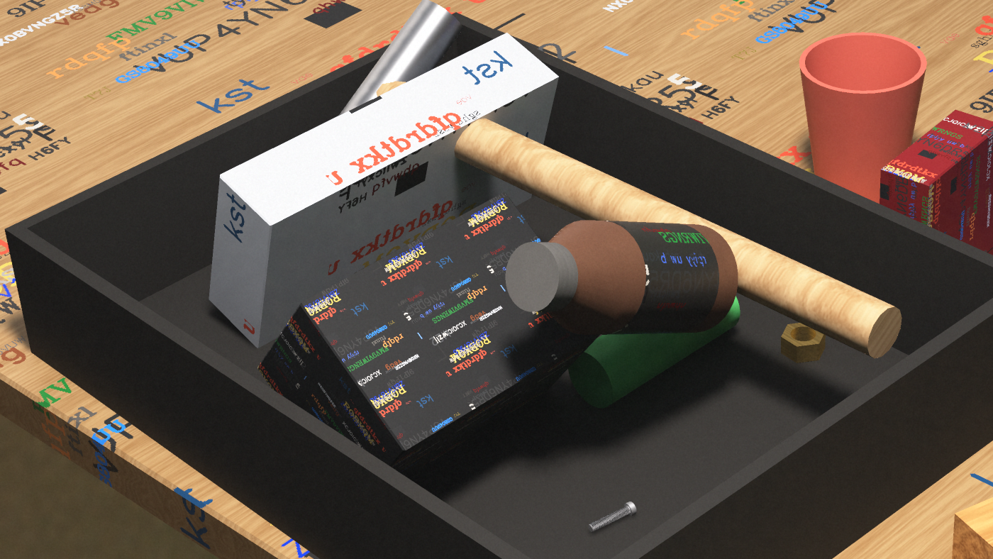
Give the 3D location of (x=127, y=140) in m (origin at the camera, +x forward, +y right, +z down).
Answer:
(1.364, -0.216, -0.082)

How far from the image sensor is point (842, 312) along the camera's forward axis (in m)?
1.03

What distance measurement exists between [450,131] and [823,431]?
0.947 feet

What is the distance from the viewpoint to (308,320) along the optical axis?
1021 mm

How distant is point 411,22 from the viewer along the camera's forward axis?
1.23m

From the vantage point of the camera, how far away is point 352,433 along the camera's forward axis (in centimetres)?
103.5

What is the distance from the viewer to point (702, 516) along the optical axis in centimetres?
93.5

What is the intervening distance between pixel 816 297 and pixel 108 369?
1.125 ft

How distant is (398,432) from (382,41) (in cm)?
48.6

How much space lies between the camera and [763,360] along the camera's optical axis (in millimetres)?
1140

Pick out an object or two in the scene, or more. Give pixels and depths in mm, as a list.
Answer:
- bolt (613, 516): 1042 mm
- hammer (628, 202): 1113 mm

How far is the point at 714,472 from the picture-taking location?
1070 mm

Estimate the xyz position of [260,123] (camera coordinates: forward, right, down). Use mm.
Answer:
(1228, -124, -82)

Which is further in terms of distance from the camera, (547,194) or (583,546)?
(547,194)

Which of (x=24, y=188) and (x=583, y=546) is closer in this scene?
(x=583, y=546)

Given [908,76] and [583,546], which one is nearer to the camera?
[583,546]

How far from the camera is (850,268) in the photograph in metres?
1.14

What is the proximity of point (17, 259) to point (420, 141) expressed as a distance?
0.21 m
